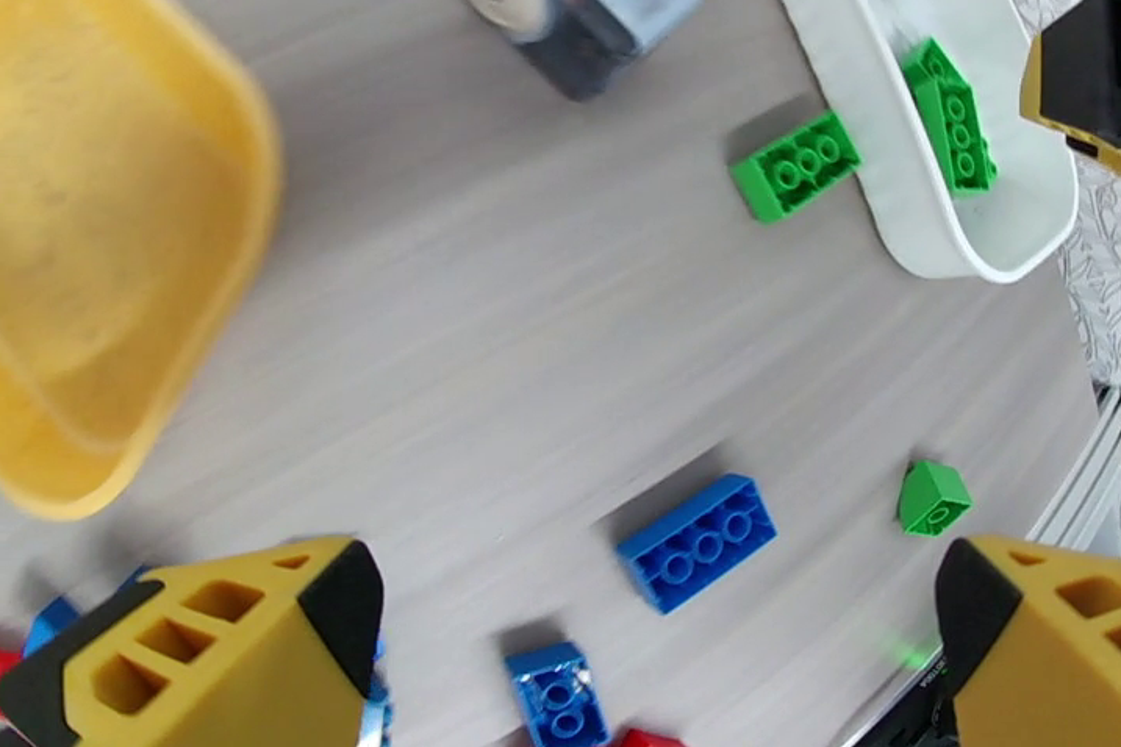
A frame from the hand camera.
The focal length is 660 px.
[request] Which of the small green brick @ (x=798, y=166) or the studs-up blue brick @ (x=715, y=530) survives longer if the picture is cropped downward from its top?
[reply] the studs-up blue brick
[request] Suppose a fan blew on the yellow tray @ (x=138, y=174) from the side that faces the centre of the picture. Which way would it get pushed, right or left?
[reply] left
